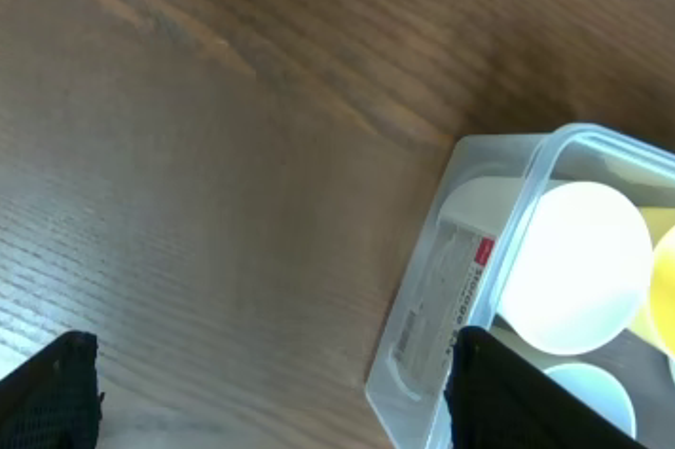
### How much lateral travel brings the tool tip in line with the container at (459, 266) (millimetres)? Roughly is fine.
93 to the right

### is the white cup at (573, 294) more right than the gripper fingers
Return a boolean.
True

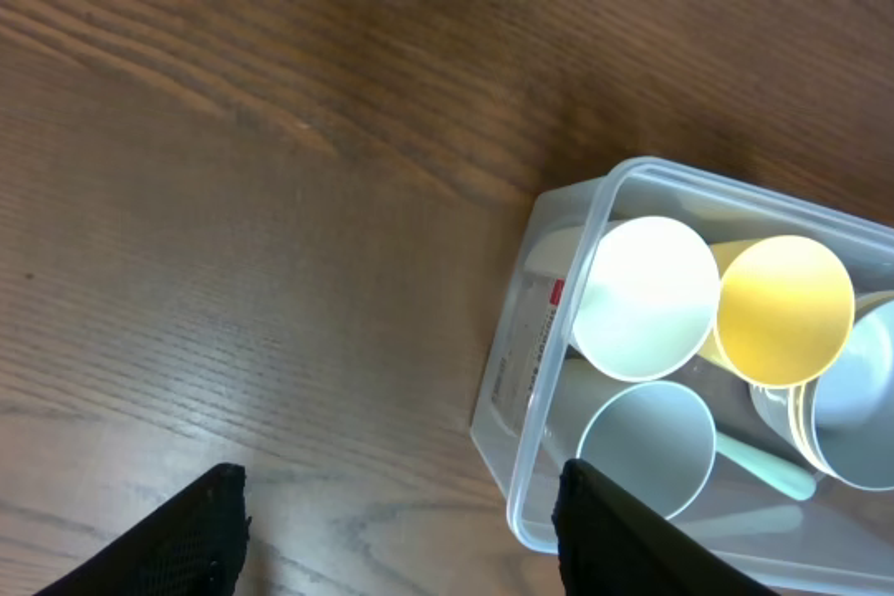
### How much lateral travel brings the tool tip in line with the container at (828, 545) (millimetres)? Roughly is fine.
285 to the right

